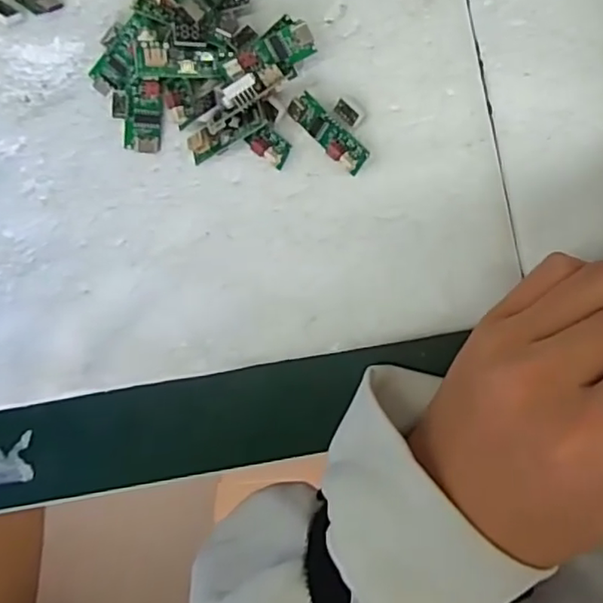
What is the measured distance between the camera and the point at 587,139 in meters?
0.22

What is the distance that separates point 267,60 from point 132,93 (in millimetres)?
63

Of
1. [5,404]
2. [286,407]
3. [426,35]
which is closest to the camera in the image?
[426,35]

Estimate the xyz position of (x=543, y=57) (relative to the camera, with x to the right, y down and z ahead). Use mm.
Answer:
(100, -101, 218)

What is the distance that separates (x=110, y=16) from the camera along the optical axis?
267 mm

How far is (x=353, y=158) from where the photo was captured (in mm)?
234

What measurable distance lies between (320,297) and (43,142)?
0.15 metres

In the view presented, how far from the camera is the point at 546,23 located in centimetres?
21.5

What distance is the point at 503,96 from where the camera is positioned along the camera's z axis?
0.23m

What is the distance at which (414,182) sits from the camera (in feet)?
0.78

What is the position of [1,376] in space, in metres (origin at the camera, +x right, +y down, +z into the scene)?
(-0.131, 0.029, 0.303)

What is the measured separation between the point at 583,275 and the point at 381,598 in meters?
0.14

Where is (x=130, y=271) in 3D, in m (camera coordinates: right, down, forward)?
(-0.072, -0.017, 0.276)

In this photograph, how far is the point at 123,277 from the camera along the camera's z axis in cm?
27.8

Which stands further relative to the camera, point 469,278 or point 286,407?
point 286,407

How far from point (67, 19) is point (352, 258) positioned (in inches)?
6.64

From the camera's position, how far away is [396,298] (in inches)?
9.79

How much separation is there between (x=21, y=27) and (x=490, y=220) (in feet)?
0.74

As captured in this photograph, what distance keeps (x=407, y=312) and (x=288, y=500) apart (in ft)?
0.35

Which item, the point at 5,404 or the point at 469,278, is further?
the point at 5,404

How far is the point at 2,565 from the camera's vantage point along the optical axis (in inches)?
41.35

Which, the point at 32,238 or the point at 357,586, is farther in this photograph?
the point at 32,238

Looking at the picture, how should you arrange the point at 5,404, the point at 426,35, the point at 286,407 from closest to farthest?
the point at 426,35 → the point at 286,407 → the point at 5,404
